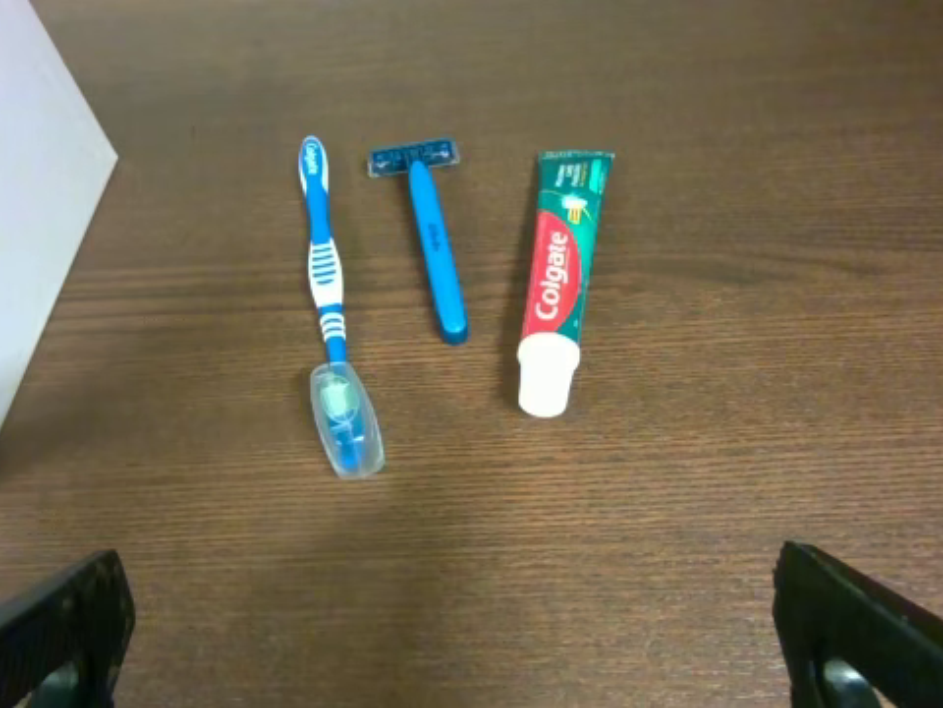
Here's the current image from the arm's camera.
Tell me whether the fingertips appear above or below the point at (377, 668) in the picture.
above
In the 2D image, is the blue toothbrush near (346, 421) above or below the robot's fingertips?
above
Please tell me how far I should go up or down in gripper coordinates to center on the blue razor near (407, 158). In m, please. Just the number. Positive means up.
0.029
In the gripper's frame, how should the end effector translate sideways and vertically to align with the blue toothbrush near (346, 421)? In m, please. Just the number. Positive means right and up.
-0.029, -0.035
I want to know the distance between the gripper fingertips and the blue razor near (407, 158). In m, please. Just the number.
0.243
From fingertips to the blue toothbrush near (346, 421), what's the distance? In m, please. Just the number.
0.116
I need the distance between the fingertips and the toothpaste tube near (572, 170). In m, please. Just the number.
0.229
